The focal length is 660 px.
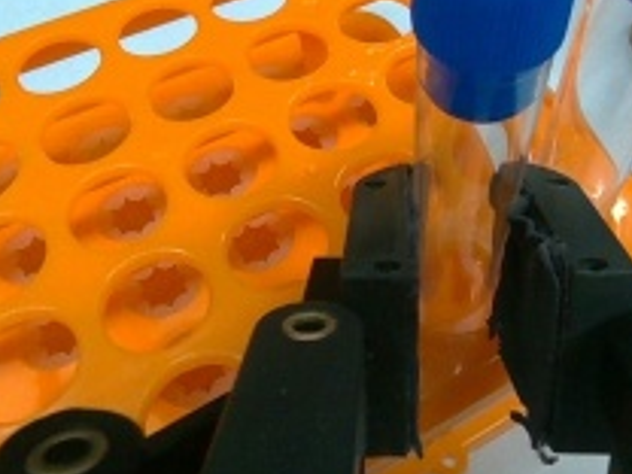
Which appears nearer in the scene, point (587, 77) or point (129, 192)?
point (587, 77)

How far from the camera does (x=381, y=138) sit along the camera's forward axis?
130mm

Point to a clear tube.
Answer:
(481,141)

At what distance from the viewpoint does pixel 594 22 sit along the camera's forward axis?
7.7 centimetres

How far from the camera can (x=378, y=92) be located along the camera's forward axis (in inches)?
5.40

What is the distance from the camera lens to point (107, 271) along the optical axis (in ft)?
0.395

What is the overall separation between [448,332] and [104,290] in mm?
61

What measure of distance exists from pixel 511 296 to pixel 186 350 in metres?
0.052

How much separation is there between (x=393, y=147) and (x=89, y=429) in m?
0.082

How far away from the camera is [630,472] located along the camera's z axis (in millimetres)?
69

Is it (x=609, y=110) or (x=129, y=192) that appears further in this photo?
(x=129, y=192)

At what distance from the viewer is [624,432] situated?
0.229 ft

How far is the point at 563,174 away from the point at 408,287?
0.029 meters

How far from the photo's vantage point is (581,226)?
0.252ft

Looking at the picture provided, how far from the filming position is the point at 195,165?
0.440 feet

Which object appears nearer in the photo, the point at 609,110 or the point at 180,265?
the point at 609,110

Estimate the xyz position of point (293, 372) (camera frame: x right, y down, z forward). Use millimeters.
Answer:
(-2, 13, 65)

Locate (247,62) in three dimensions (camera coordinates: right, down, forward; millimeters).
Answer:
(-15, -38, 146)
